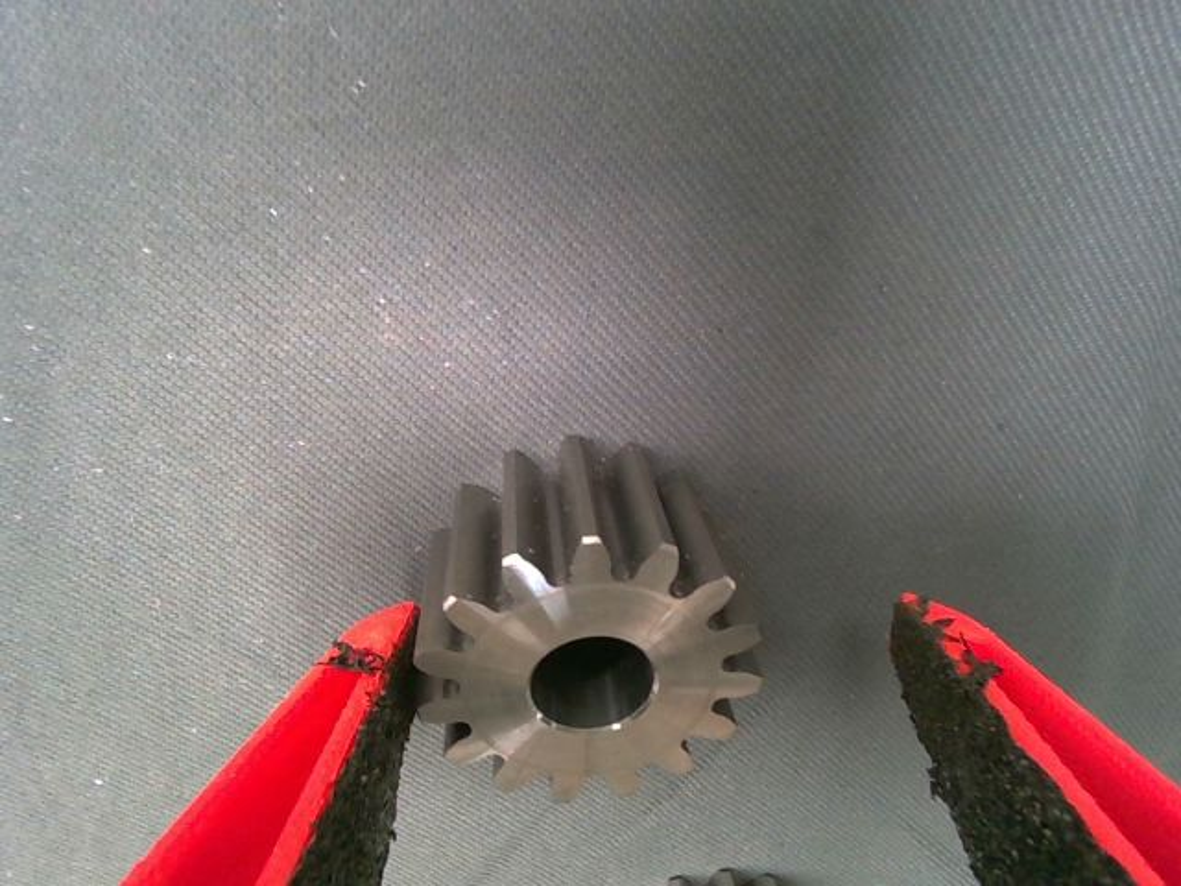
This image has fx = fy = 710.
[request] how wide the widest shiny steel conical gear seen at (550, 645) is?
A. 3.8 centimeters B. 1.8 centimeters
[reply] A
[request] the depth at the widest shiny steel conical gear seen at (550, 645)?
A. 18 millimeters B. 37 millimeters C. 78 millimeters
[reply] C
